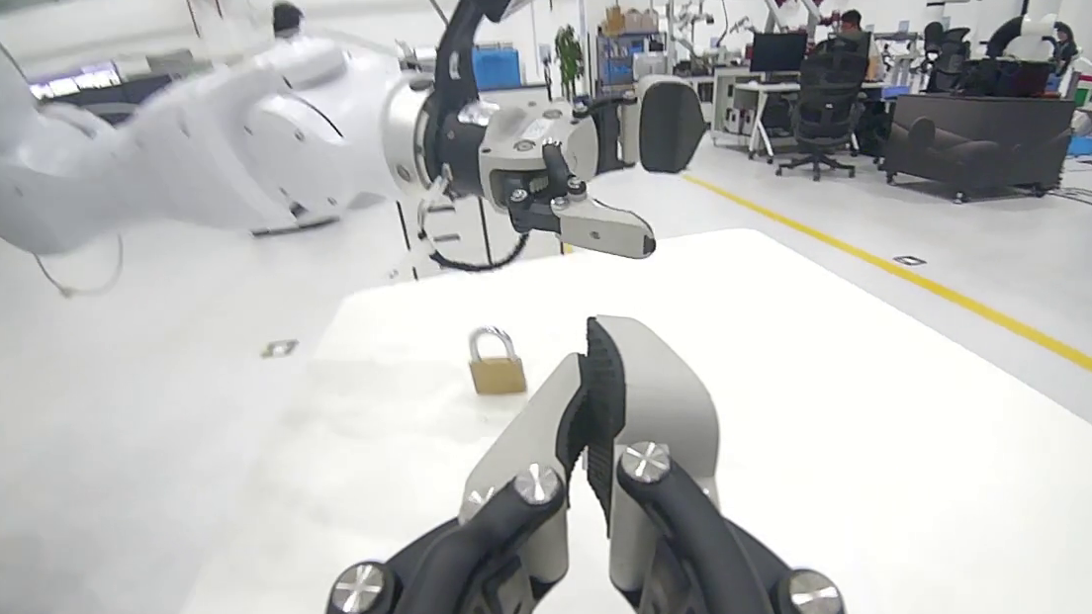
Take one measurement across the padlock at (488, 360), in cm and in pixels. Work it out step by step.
Actual span ≈ 4.4 cm
Edge pixels: (469, 362), (520, 359)
Span in the image = √((520 − 469)² + (362 − 359)²) = 51 px
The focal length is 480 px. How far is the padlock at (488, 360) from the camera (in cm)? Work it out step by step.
Depth = focal length × actual span / span in the image = 480 × 4.4 / 51 = 41.4 cm
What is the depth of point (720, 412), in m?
0.360
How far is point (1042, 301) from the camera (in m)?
1.890
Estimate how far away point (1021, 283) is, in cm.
204.7
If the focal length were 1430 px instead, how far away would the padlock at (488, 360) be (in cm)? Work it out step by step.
Depth = focal length × actual span / span in the image = 1430 × 4.4 / 51 = 123.4 cm
